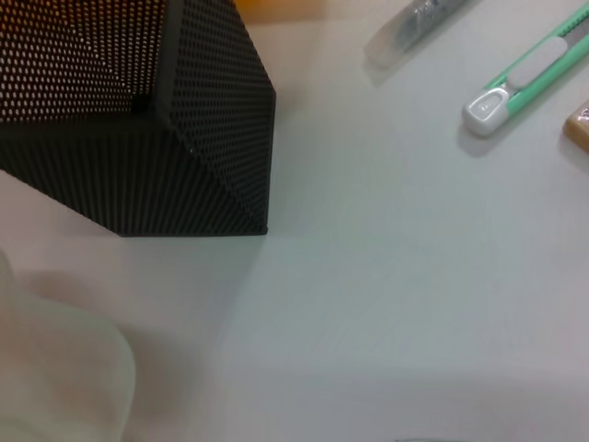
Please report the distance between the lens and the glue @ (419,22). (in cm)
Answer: Its depth is about 24.5 cm.
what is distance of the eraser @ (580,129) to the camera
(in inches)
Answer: About 8.4 in.
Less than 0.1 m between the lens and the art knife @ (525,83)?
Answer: No
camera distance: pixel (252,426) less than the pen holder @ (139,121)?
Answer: No
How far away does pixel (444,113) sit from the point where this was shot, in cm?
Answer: Roughly 24.1 cm.
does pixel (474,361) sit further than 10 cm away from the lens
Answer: Yes
